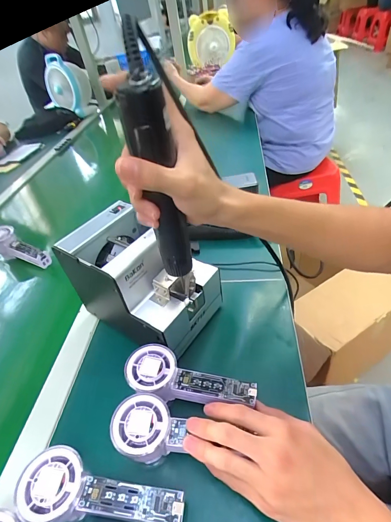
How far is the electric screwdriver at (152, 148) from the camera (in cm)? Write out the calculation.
Edges: (122, 16), (179, 277)
Physical size across the view ≈ 23.7 cm
Size in pixels = sqrt((179 - 122)^2 + (277 - 16)^2) = 267 px
Focal length ≈ 300 px
Depth = focal length * physical size / size in pixels = 300 * 23.7 / 267 = 26.6 cm
